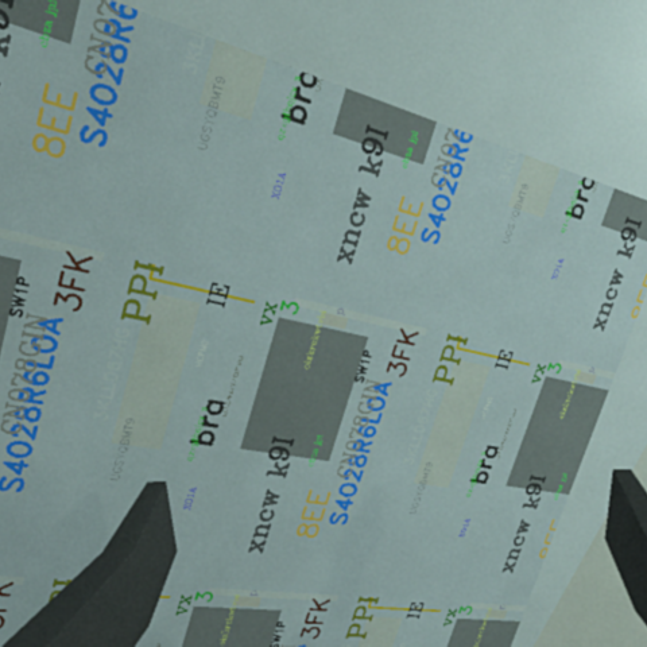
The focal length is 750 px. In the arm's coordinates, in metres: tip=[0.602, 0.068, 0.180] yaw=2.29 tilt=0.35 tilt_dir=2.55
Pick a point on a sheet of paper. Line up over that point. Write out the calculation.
Sheet of paper: at (201, 334)
Where the gripper would land: (289, 357)
Error right in the picture ≈ -0.028 m
Error up in the picture ≈ 0.012 m
Picture right, in the arm's axes = (cos(yaw), sin(yaw)) = (cos(2.29), sin(2.29)) = (-0.659, 0.752)
Picture up, in the arm's axes = (-sin(yaw), cos(yaw)) = (-0.752, -0.659)
Move = error right × picture right + error up × picture up = -0.028 × (-0.659, 0.752) + 0.012 × (-0.752, -0.659) = (0.009, -0.029) m
Goal = tip + move = (0.602, 0.068) + (0.009, -0.029) = (0.611, 0.039) m
Length of the move = √(0.009² + (-0.029)²) = 0.030 m
Lined up before the move (within 0.02 m)? 0.030 ≥ 0.02, so no
